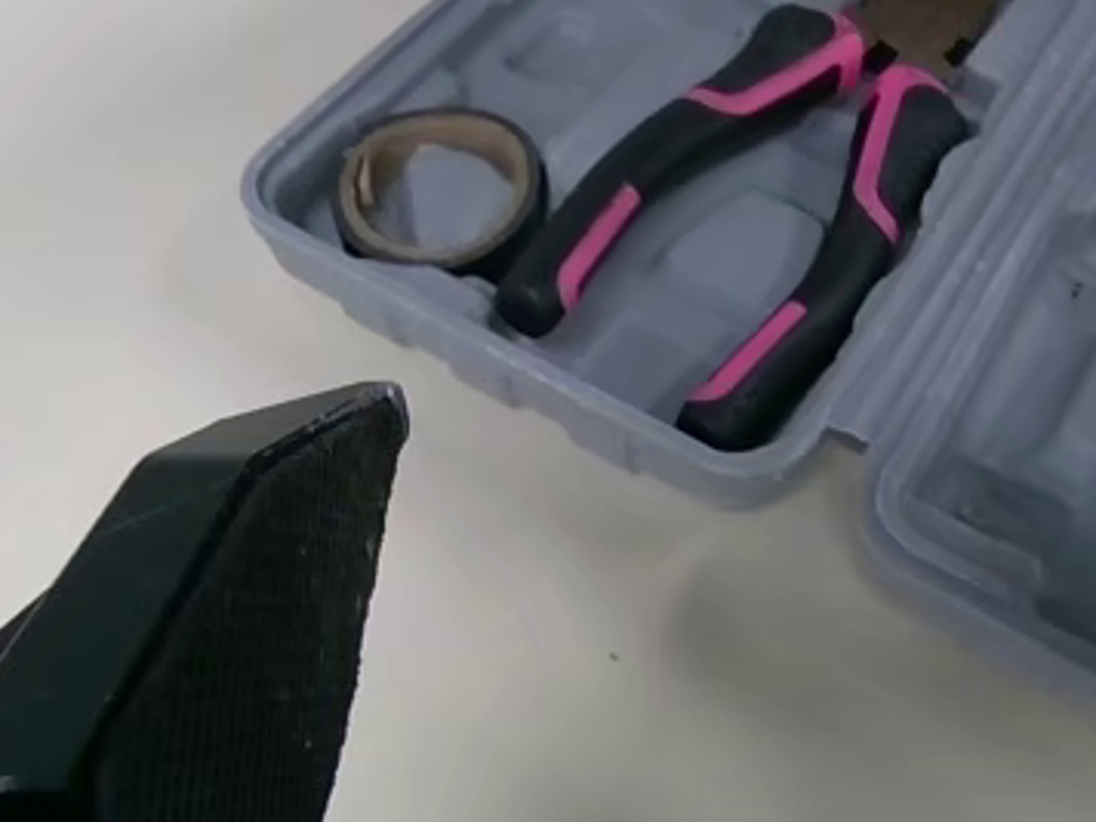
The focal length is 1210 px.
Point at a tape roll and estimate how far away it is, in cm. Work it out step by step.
Position in the image: (377, 164)
Endpoints: (342, 169), (545, 207)
Apparent span = √((545 − 342)² + (207 − 169)²) = 207 px
Actual span ≈ 4.1 cm
Distance = focal length × actual span / apparent span = 1210 × 4.1 / 207 = 24.0 cm
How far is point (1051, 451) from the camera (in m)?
0.210
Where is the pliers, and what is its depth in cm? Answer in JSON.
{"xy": [925, 10], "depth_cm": 26.9}
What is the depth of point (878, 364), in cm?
20.8
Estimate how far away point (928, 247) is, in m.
0.225
